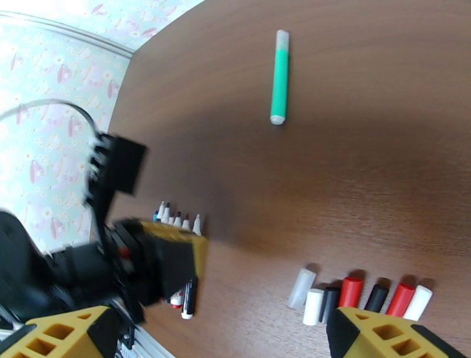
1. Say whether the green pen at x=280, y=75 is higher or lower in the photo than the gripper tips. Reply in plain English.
In the photo, the green pen at x=280, y=75 appears higher than the gripper tips.
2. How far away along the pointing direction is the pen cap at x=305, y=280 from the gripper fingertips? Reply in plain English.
That'd be 9.1 centimetres.
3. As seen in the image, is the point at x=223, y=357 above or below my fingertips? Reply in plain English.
In the image, the point at x=223, y=357 is below the fingertips.
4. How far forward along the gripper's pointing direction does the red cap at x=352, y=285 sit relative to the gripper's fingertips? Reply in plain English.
6.3 centimetres along the approach axis.
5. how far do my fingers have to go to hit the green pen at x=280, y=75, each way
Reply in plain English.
It needs 5.5 centimetres right, 9.2 centimetres up and 22.7 centimetres forward.
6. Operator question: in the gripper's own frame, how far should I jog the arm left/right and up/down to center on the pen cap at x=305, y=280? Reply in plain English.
In the end effector's frame, pointing the fingers straight at the pen cap at x=305, y=280 calls for a shift of 6.5 centimetres right and 7.5 centimetres down.
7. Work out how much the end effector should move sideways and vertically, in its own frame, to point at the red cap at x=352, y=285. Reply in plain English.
The sideways and vertical offset from the gripper's axis to the red cap at x=352, y=285 is 9.6 centimetres right and 5.6 centimetres down.
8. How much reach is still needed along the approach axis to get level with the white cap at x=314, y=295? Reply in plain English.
Close to 7.6 centimetres.
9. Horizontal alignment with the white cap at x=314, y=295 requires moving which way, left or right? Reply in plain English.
right
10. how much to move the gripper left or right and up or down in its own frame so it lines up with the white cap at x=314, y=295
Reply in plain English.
Aligning the claw with the white cap at x=314, y=295 in gripper coordinates takes 7.1 centimetres right and 7.8 centimetres down.
